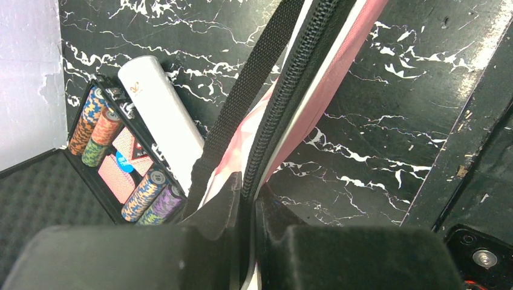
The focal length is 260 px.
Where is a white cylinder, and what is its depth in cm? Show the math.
Position in the image: (141, 75)
Opposite edges: (150, 132), (187, 111)
Size in pixels = sqrt((187 - 150)^2 + (132 - 111)^2) = 43 px
True size: about 6.7 cm
Depth = focal length * true size / size in pixels = 260 * 6.7 / 43 = 40.5 cm
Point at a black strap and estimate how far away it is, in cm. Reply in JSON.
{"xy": [276, 33], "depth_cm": 17.3}
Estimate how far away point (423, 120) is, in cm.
28.0
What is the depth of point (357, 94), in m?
0.304
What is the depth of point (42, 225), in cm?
50.1
